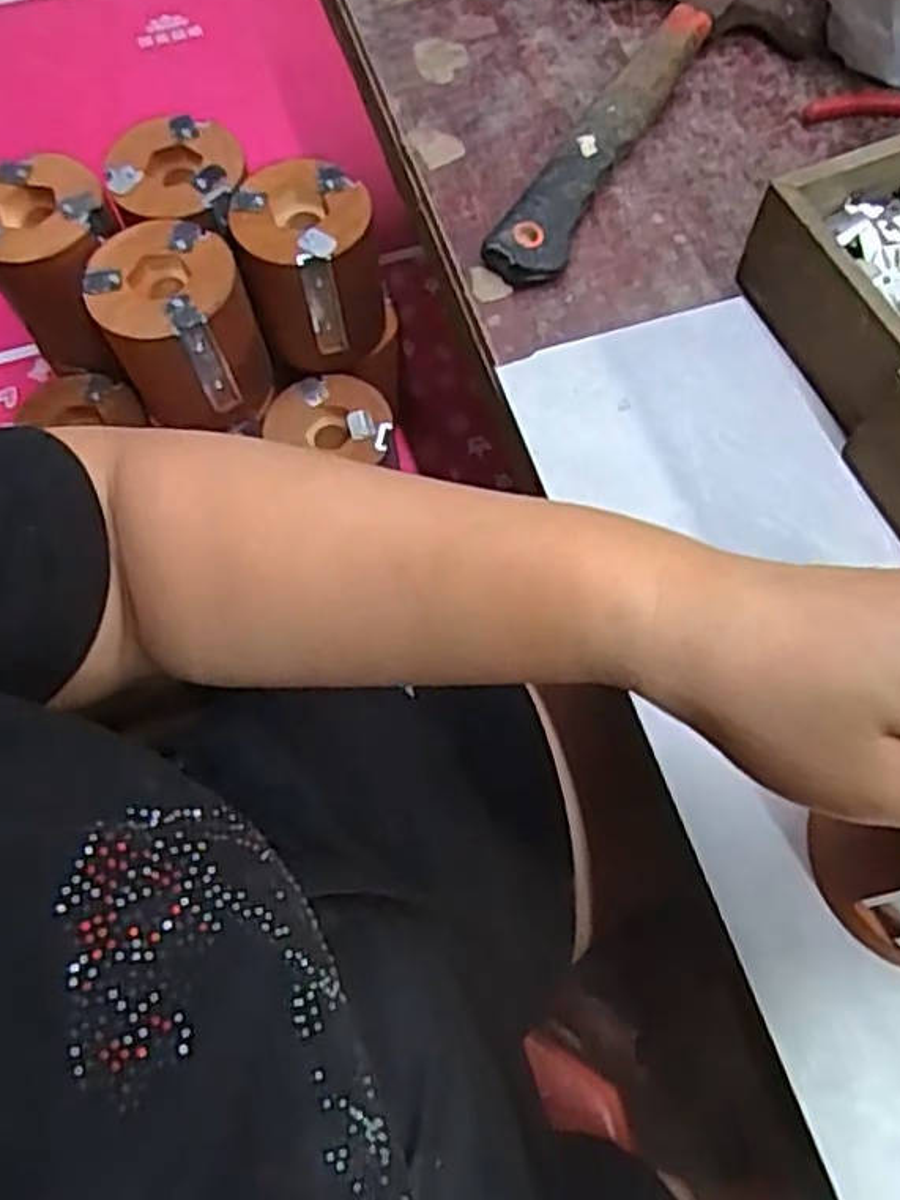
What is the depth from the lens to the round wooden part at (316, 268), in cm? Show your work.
Opposite edges: (306, 158), (306, 374)
True size across the view ~ 13.1 cm
Size in the image = 374 - 158 = 216 px
Focal length ~ 960 px
Distance from the camera = focal length * true size / size in the image = 960 * 13.1 / 216 = 58.2 cm
